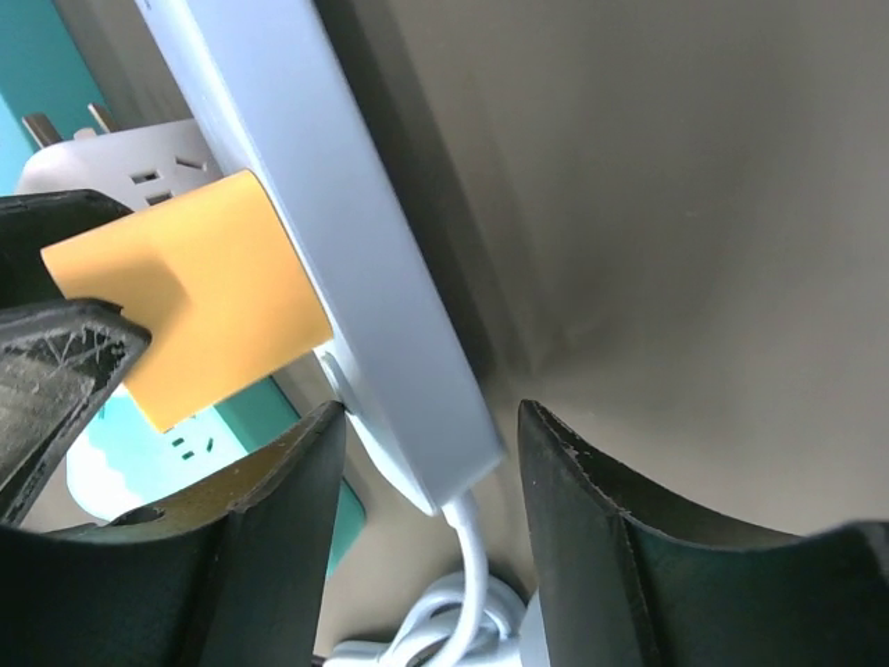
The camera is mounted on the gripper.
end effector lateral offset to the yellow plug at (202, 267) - left by 4.4 cm
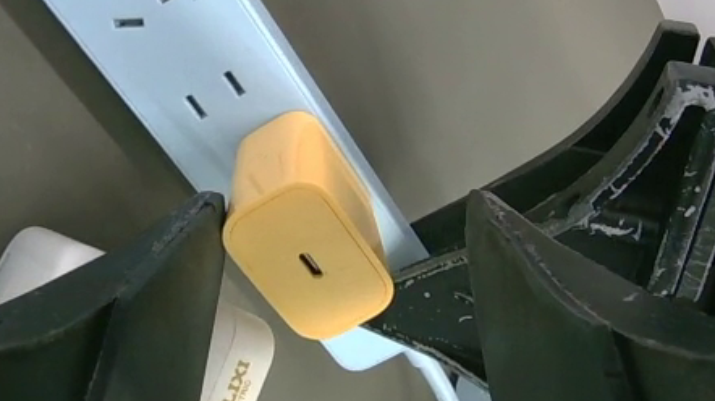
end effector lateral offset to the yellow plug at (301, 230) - left by 1.0 cm
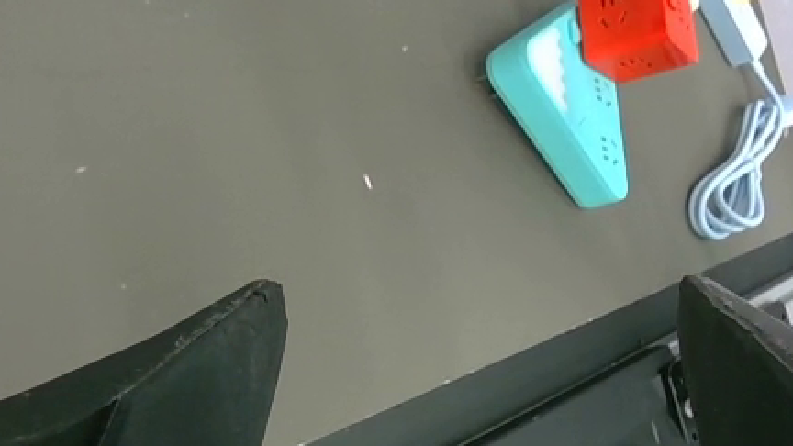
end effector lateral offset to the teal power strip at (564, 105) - right by 5.3 cm
